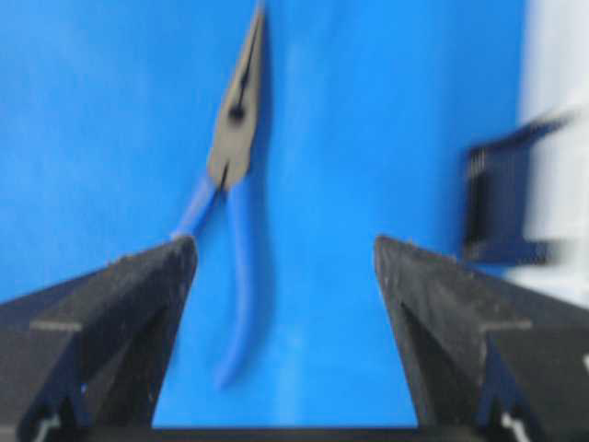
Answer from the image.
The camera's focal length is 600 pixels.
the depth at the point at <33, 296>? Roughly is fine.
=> It's 10cm away.
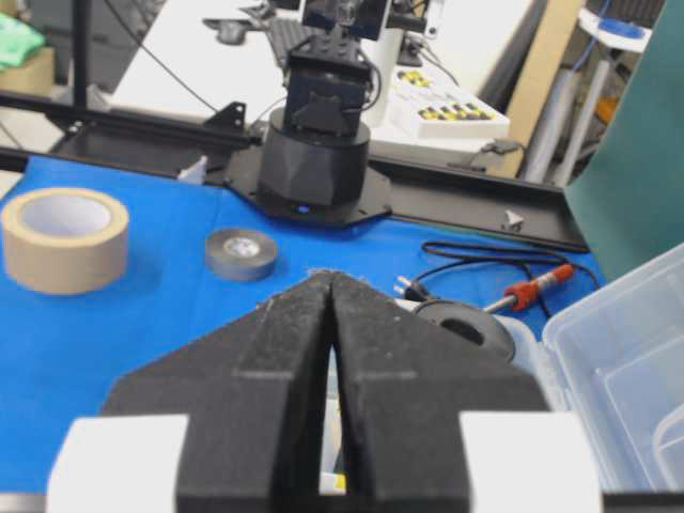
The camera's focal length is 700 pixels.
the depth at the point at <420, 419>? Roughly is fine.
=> It's 8cm away.
